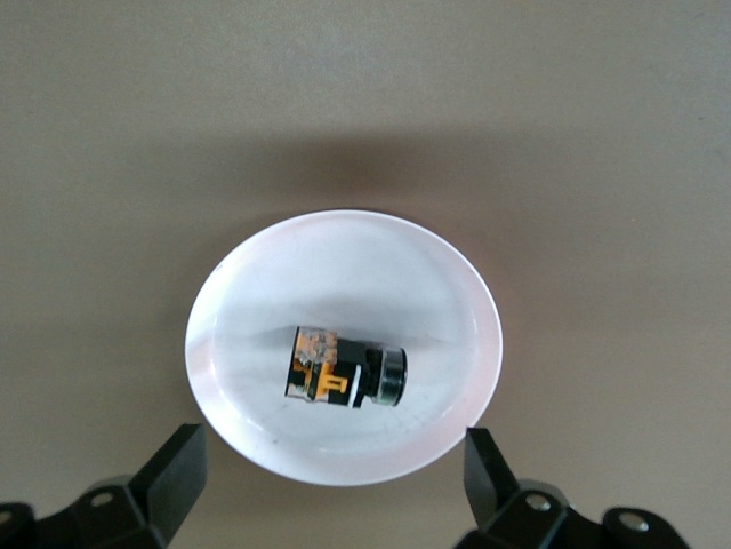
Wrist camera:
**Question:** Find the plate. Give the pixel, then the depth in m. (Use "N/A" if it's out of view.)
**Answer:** <343, 257>, 0.254 m

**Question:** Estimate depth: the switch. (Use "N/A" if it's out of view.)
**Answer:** 0.244 m.

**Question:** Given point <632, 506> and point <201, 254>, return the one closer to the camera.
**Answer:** Point <201, 254>.

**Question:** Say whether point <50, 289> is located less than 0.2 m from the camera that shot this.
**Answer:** No.

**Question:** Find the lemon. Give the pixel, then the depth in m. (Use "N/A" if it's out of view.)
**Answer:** N/A

